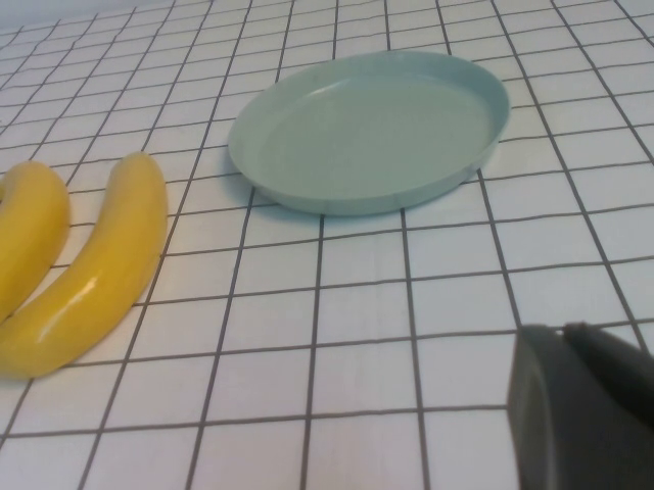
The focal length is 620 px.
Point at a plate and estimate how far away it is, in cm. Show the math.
Position in the image: (380, 132)
Edge pixels: (229, 154), (508, 114)
Span in the image = √((508 − 229)² + (154 − 114)²) = 282 px
Actual span ≈ 20.7 cm
Depth = focal length × actual span / span in the image = 620 × 20.7 / 282 = 45.5 cm
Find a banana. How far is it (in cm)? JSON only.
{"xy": [85, 303], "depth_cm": 34.1}
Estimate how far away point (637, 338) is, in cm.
29.9
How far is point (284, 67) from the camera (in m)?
0.624
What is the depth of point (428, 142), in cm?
46.0
